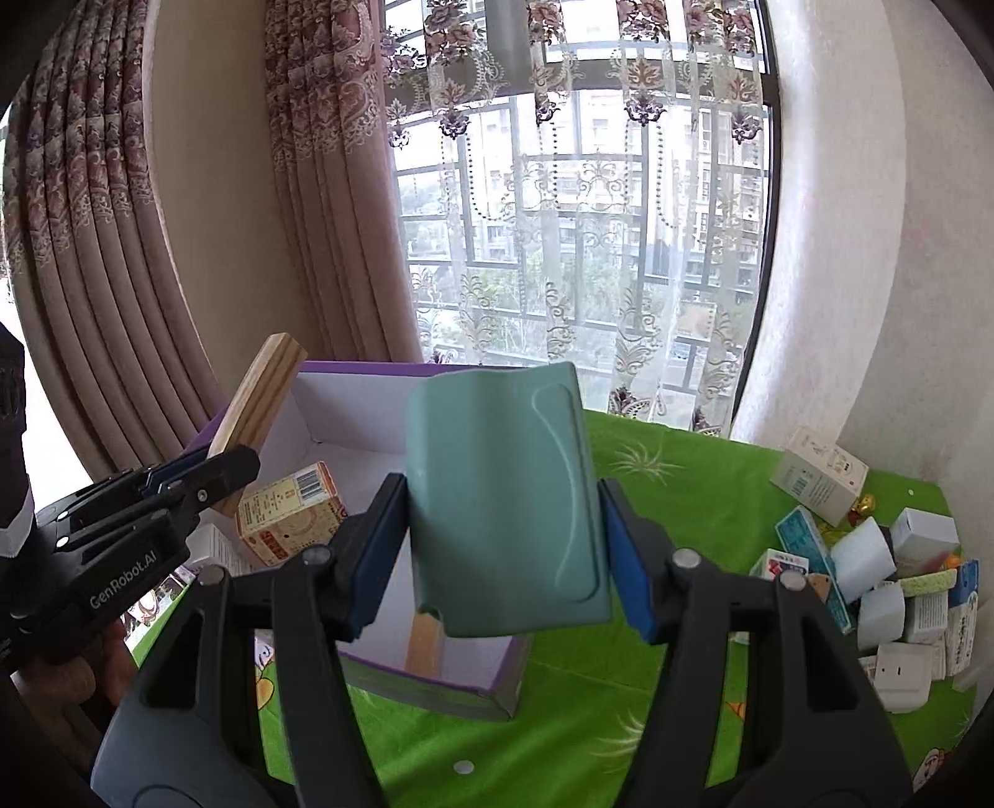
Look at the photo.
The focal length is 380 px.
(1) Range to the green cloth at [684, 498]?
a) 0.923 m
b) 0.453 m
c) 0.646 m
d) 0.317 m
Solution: d
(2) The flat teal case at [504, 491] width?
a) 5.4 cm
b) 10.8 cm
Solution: a
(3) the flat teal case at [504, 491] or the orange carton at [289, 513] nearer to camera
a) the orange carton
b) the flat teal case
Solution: b
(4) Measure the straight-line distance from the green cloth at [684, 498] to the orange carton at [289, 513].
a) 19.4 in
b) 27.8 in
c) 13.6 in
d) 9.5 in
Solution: c
